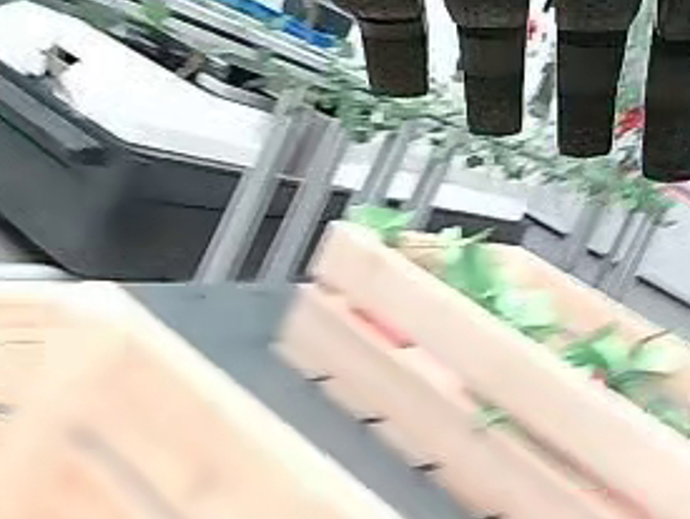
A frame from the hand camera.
The distance between the lens and the spot at pixel column 533, row 357 is 0.597m.
The camera's distance to the spot at pixel column 445, row 362 comes out to 0.651m.
Looking through the camera, the spot at pixel column 676, row 124 is about 0.155m away.
The camera sees the spot at pixel column 405, row 58 at a depth of 0.156m.
The distance between the lens and the spot at pixel column 36, row 289 is 0.391m.
From the camera's viewpoint, the closer of the spot at pixel column 274, row 354 and the spot at pixel column 638, row 424 is the spot at pixel column 638, row 424.
Going straight from the spot at pixel column 445, row 362 to the spot at pixel column 36, row 289 covers 0.349m.
